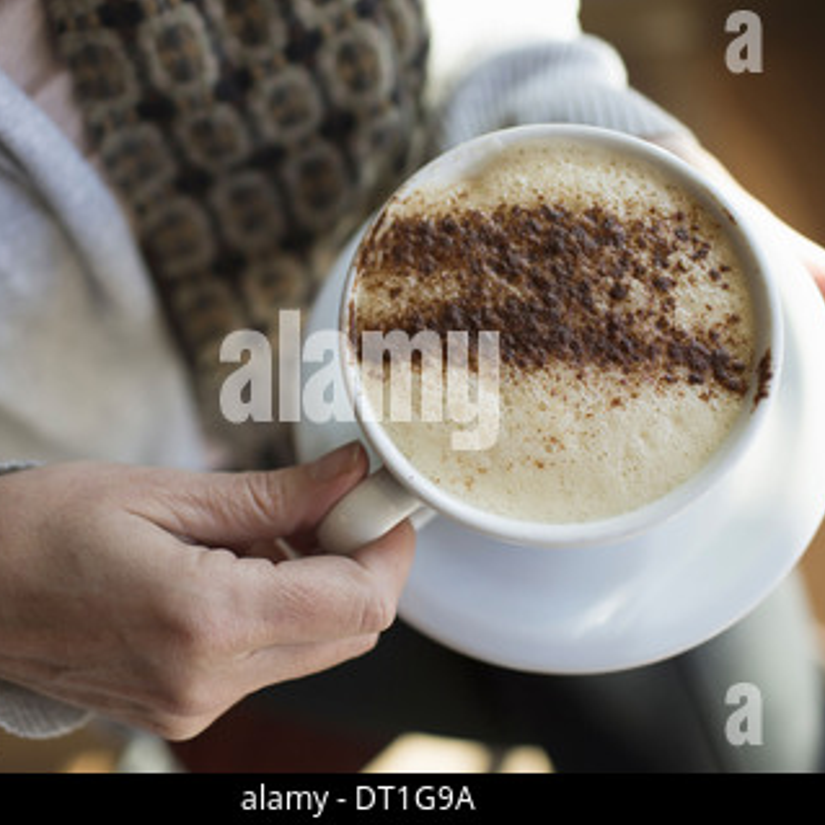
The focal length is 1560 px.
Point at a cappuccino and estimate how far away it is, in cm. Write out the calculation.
Pixel: (562, 329)
Endpoints: (376, 221), (733, 428)
Size in the image = √((733 - 376)² + (428 - 221)²) = 413 px
Physical size ≈ 10.2 cm
Distance from the camera = focal length · physical size / size in the image = 1560 · 10.2 / 413 = 38.5 cm
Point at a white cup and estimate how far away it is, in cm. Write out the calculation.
Pixel: (428, 497)
Endpoints: (329, 549), (743, 203)
Size in the image = √((743 - 329)² + (549 - 203)²) = 540 px
Physical size ≈ 13.2 cm
Distance from the camera = focal length · physical size / size in the image = 1560 · 13.2 / 540 = 38.1 cm
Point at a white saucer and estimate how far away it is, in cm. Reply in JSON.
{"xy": [642, 567], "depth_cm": 41.5}
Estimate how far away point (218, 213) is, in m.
0.464
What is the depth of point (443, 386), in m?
0.386
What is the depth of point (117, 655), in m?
0.404
